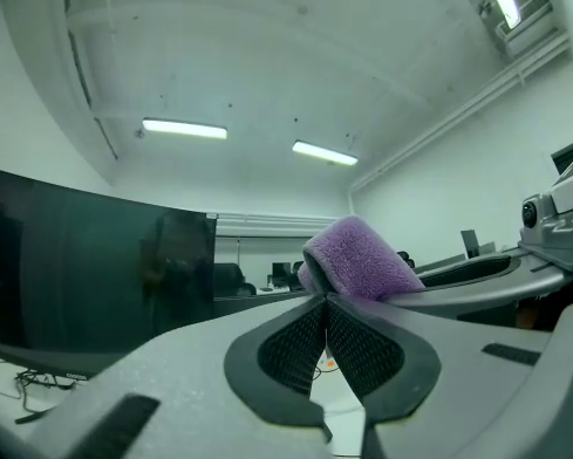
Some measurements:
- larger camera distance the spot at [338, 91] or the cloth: The spot at [338, 91].
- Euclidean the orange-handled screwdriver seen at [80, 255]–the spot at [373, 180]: Not found.
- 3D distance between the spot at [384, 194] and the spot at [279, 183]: 2.20 metres.
